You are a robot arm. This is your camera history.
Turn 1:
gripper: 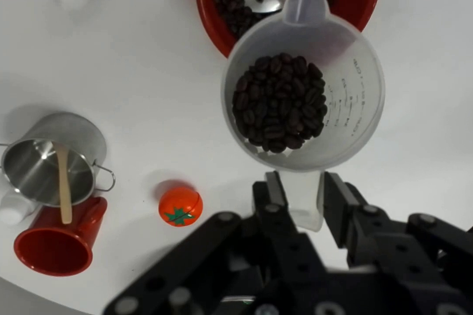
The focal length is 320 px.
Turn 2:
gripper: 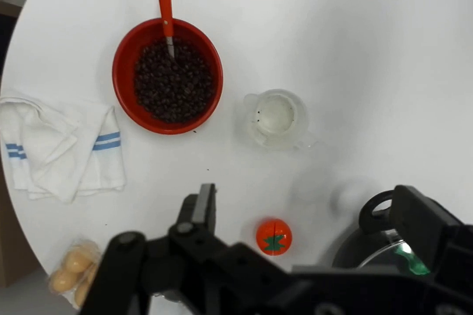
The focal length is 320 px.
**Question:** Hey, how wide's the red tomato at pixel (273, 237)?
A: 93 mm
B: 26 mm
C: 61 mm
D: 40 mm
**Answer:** C: 61 mm

